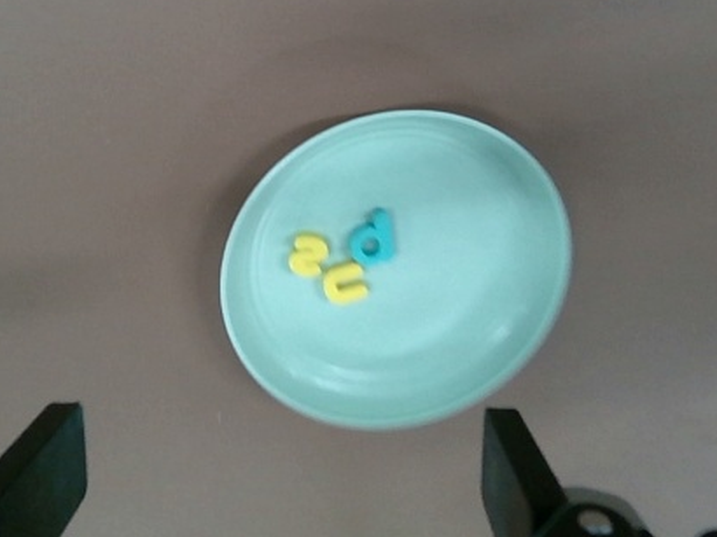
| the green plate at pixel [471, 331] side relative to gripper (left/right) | right |
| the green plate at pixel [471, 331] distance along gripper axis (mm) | 248 |
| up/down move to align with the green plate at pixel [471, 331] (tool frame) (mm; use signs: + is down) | 66 |
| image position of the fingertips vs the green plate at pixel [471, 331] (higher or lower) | lower |
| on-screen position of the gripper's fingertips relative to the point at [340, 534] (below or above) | above |
